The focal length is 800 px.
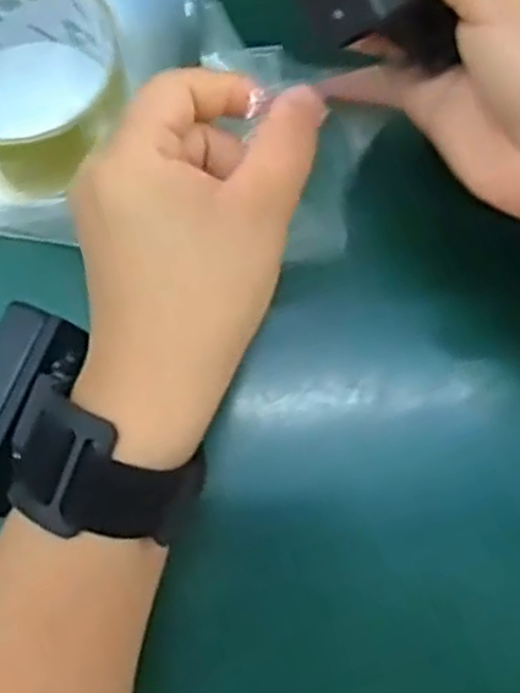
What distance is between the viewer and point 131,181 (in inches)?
8.93

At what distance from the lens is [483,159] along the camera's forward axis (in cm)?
26.4

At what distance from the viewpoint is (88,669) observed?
264 millimetres

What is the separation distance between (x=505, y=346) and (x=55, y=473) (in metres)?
0.213

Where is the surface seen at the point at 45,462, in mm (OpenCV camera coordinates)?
(-62, 32, 241)

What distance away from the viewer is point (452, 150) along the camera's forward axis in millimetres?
274

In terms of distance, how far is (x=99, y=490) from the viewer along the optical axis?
0.241m

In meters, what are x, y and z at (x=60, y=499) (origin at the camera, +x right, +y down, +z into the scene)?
(-0.057, 0.042, 0.240)

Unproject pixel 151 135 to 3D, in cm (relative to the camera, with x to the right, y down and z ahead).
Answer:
(-3.2, -6.3, 23.0)

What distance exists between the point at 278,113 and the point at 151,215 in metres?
0.054

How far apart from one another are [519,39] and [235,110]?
0.090 meters

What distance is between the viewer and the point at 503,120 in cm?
24.3

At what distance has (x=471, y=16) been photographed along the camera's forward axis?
0.232m

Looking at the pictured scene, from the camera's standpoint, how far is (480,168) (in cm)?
26.7

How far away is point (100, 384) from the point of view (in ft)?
0.807
